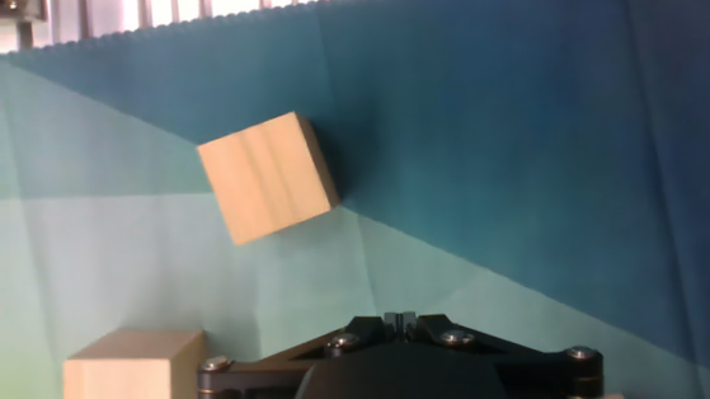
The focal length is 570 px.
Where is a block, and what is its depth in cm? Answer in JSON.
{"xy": [263, 162], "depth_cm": 32.4}
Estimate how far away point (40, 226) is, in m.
0.378
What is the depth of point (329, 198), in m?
0.334
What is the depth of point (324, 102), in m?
0.384
